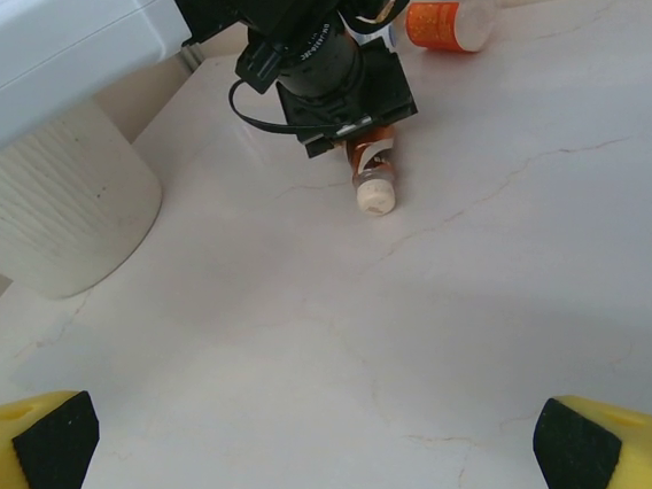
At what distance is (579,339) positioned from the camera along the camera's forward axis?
0.911 ft

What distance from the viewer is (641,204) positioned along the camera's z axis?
315 mm

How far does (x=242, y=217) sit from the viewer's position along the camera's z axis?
1.624ft

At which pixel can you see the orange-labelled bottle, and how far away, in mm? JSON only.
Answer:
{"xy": [449, 17], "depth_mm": 465}

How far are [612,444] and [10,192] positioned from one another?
1.667 ft

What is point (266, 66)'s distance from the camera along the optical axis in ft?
0.921

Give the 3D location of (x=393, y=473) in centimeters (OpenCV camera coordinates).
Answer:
(4.1, 13.9, 27.2)

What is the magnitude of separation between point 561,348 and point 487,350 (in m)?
0.043

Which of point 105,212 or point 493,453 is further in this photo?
point 105,212

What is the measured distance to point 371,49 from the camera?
14.61 inches

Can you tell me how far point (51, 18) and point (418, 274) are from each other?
28.1cm

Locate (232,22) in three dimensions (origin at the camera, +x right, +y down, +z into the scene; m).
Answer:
(-0.051, -0.121, 0.245)

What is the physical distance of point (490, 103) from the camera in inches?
17.32

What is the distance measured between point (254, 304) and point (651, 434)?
354mm

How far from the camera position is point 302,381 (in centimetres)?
33.7

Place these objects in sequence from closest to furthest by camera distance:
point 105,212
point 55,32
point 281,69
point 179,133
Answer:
1. point 55,32
2. point 281,69
3. point 105,212
4. point 179,133

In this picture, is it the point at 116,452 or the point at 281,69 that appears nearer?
the point at 281,69

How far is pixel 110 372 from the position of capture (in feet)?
1.412
